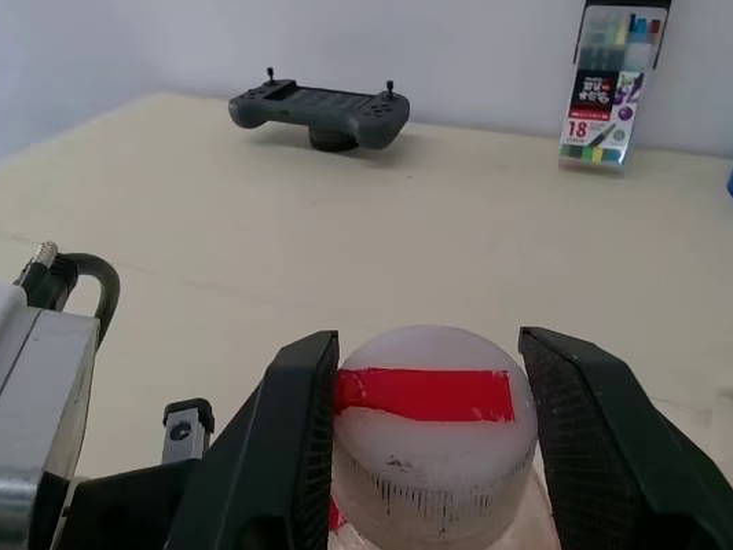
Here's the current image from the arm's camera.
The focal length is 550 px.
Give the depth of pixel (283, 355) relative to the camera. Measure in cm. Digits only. 8.7
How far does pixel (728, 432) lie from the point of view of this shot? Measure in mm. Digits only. 294
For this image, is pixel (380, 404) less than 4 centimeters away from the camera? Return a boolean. False
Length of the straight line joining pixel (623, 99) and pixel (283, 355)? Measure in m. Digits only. 0.548
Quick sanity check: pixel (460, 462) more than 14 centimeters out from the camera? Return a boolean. False
